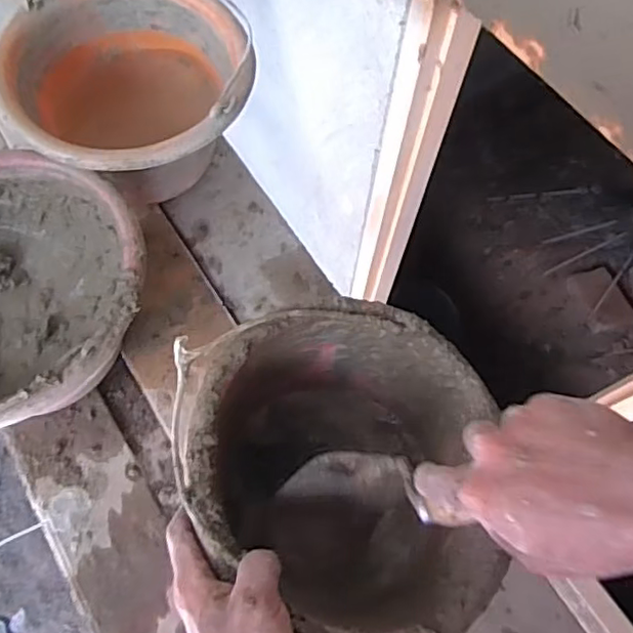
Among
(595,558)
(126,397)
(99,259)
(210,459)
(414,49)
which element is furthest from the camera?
(414,49)

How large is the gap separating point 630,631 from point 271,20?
67.52 inches

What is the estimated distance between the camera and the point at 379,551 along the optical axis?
21.41 inches

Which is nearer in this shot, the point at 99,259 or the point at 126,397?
the point at 99,259

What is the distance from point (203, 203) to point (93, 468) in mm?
317

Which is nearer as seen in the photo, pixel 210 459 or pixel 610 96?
pixel 210 459

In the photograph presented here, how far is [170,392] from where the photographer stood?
66.1 centimetres

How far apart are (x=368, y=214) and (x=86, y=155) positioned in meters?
0.834

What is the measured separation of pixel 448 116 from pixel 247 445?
680mm

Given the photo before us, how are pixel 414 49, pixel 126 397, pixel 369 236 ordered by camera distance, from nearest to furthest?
1. pixel 126 397
2. pixel 414 49
3. pixel 369 236

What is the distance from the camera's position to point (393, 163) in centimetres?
110.1

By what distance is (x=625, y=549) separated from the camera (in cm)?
29.6

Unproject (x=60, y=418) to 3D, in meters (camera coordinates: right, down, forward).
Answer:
(-0.257, 0.100, 0.638)

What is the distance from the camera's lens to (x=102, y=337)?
49.8 centimetres

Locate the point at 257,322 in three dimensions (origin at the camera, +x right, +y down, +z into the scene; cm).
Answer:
(-4.6, 0.3, 48.2)

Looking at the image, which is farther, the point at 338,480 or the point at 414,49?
the point at 414,49

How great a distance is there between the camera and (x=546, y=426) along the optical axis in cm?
32.9

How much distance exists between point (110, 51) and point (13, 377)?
1.283 feet

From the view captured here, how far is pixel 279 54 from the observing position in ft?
4.117

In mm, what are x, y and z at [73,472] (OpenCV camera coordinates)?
(-235, 148, 621)

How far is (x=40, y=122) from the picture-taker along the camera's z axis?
667 millimetres

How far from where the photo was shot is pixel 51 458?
621mm

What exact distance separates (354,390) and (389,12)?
56.7 centimetres
